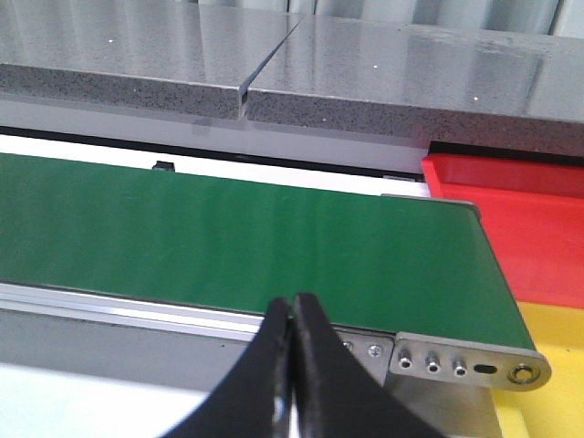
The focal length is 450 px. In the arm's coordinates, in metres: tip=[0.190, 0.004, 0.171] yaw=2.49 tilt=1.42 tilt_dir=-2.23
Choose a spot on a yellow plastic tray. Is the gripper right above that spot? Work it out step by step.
Yellow plastic tray: pixel (548, 411)
Going straight down, the gripper lands: below the image
Offset right in the image ~ 0.164 m
Offset up in the image ~ 0.101 m
Image right, in the arm's axes = (cos(yaw), sin(yaw)) = (cos(2.49), sin(2.49)) = (-0.795, 0.606)
Image up, in the arm's axes = (-sin(yaw), cos(yaw)) = (-0.606, -0.795)
Move = offset right * image right + offset up * image up = 0.164 * (-0.795, 0.606) + 0.101 * (-0.606, -0.795) = (-0.192, 0.019) m
New position = tip + move = (0.190, 0.004) + (-0.192, 0.019) = (-0.002, 0.023) m
Distance to move = sqrt((-0.192)**2 + 0.019**2) = 0.193 m
Lined up (within 0.02 m)? 0.193 >= 0.02, so no
